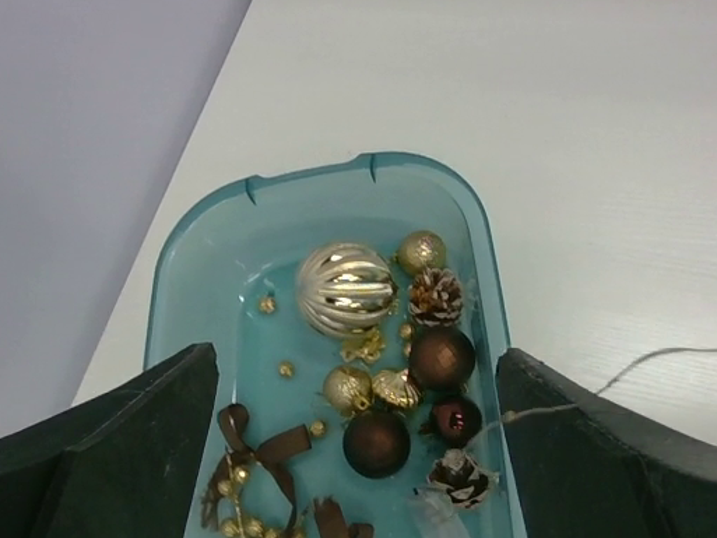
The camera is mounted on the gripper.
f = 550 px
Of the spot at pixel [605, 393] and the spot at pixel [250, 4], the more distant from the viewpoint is the spot at pixel [250, 4].
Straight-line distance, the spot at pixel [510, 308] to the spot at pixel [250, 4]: 47 centimetres.
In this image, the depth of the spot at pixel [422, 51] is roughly 55 centimetres.
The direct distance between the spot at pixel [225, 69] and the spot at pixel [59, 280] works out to 29 centimetres.
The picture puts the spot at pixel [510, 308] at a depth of 42 centimetres.
